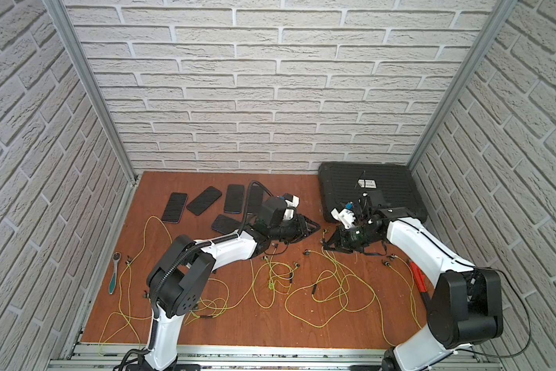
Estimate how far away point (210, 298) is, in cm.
90.3
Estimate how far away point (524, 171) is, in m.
0.707
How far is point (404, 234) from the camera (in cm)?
59.4
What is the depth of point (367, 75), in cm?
92.8
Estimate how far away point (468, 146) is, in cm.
89.9
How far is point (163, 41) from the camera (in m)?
0.845
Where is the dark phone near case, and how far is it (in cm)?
(255, 193), 118.6 cm
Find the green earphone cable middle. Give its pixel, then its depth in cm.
(273, 276), 93.0 cm
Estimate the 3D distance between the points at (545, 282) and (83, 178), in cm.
127.7
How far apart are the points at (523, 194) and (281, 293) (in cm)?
68.7
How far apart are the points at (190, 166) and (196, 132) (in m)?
0.174
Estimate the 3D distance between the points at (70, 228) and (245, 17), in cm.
79.3
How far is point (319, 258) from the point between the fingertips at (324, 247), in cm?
12.6
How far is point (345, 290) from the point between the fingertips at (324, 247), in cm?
16.9
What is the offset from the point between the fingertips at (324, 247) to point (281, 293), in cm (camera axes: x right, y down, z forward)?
-13.0, 15.1, 2.7
